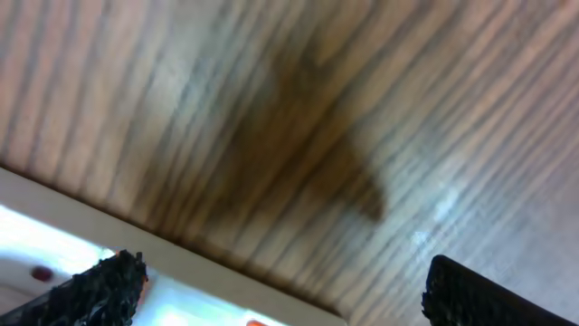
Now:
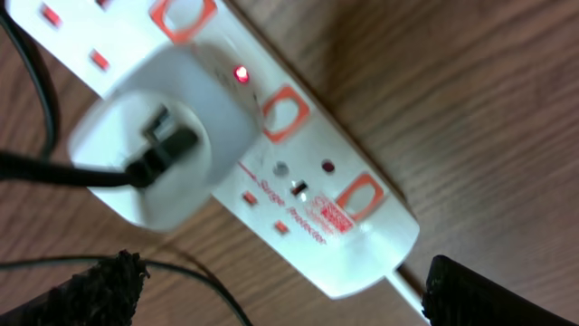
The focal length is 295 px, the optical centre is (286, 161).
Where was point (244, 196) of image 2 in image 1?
out of view
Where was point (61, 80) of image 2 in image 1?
out of view
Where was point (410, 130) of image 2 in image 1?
[298, 239]
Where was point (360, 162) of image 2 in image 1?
[240, 310]
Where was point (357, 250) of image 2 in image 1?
out of view
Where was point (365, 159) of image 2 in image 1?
[253, 297]
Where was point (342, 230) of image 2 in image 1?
out of view
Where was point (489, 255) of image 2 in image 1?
out of view
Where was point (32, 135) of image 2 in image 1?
out of view
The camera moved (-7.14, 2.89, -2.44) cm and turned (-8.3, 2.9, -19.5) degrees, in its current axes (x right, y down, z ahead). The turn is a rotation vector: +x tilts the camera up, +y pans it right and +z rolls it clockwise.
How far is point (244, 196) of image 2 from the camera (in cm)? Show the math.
Match in image 1: out of view, so can't triangulate
Depth by eye ≈ 14.2 cm
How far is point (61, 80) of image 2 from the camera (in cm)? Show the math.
Match in image 1: out of view, so can't triangulate
Depth by eye ≈ 15.0 cm
